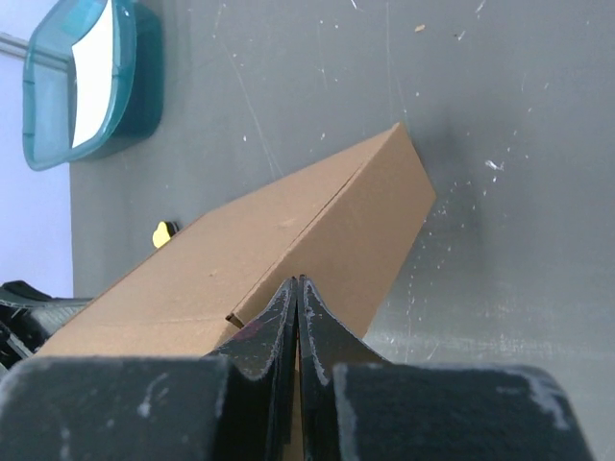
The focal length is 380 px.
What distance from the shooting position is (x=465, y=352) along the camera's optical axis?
0.938 feet

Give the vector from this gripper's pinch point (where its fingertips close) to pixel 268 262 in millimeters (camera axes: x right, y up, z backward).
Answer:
(-13, 8, -11)

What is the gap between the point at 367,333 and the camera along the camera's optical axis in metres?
0.339

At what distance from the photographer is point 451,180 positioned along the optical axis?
294 millimetres

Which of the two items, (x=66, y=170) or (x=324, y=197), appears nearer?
(x=324, y=197)

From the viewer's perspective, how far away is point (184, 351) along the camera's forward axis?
0.437ft

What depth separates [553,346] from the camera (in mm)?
251

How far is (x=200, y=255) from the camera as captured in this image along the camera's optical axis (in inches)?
9.49

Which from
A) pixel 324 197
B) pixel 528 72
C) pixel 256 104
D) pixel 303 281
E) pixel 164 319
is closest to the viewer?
pixel 303 281

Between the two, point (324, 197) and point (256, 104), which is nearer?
point (324, 197)

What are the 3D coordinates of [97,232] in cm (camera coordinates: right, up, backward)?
(-38.3, 0.2, -68.1)

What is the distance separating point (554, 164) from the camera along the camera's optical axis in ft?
0.824

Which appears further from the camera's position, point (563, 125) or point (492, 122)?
point (492, 122)

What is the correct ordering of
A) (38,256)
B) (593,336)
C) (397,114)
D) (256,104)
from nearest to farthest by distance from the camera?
(593,336), (397,114), (256,104), (38,256)

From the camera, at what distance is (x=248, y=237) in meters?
0.213

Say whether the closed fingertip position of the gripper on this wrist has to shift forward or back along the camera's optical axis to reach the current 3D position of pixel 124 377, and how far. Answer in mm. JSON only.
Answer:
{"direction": "back", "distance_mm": 117}

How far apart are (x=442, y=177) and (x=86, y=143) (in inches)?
18.69

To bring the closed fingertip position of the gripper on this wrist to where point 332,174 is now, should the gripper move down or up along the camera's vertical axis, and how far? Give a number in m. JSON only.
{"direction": "up", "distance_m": 0.057}

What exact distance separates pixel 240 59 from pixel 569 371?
44.1 centimetres

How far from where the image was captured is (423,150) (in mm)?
308

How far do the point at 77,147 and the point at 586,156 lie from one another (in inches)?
23.67

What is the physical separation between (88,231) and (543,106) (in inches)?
28.89

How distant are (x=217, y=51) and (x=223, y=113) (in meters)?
0.084

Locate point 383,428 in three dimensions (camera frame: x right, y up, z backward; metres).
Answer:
(0.006, -0.016, -0.030)

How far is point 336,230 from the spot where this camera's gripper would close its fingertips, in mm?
47

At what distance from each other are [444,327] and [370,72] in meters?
0.229

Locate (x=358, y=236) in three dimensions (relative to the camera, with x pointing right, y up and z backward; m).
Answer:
(0.027, -0.002, -0.198)
